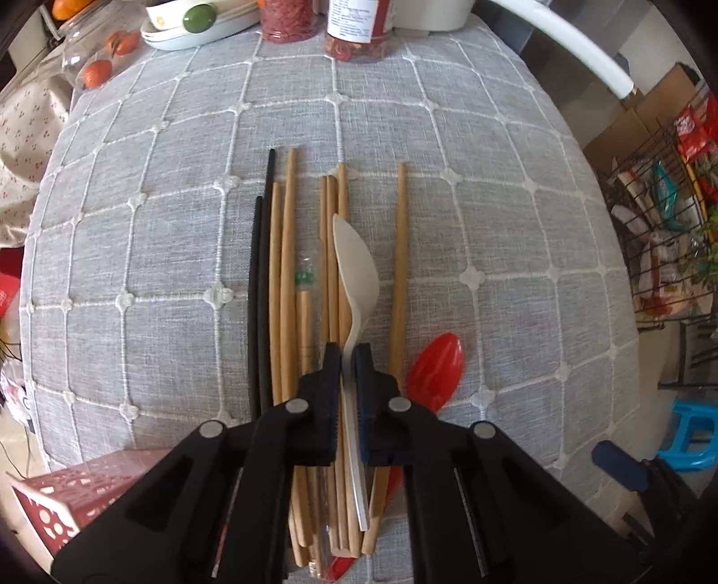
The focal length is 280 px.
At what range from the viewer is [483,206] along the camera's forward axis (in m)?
0.163

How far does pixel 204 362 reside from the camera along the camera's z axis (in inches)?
5.14

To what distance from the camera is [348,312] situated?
0.137 metres

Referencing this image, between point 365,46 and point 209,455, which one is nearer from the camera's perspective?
point 209,455

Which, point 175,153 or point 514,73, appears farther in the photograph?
point 514,73

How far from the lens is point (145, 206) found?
14.4cm

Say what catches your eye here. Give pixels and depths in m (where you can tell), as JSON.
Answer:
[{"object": "white dish", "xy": [179, 40]}, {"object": "red spoon", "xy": [437, 368], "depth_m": 0.129}, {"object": "red perforated holder", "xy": [59, 499]}, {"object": "desk", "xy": [493, 202], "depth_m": 0.164}, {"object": "white spoon", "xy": [356, 269], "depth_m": 0.132}]

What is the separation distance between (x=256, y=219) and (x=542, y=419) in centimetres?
22.2

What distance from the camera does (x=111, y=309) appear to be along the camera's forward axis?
5.11 inches

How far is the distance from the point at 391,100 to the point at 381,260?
0.131 metres

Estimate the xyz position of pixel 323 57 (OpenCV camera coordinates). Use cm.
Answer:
(-2.1, -19.9, 18.4)

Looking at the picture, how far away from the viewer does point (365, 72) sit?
7.18 inches

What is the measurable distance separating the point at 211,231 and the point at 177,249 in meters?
0.025

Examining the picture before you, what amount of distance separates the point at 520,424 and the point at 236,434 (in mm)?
163

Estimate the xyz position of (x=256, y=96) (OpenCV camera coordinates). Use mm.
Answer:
(-69, -143, 169)

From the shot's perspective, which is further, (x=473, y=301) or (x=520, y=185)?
(x=520, y=185)

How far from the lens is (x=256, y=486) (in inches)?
1.90

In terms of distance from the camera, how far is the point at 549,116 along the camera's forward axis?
0.192 metres
